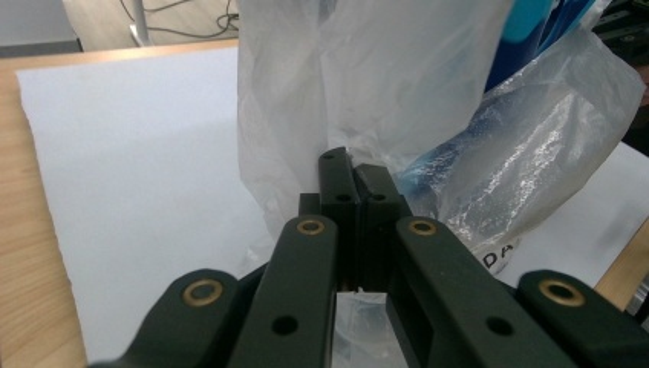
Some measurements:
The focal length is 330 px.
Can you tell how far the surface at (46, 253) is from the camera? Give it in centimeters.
24.7 centimeters, roughly.
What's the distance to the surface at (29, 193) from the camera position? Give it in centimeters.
The surface at (29, 193) sits about 27.8 centimeters away.
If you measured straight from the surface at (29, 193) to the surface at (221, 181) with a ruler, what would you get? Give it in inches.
Approximately 6.1 inches.
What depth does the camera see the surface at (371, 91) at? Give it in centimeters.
Maybe 13.2 centimeters.
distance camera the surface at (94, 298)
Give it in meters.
The depth is 0.220 meters.
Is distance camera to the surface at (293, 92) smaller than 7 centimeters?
no
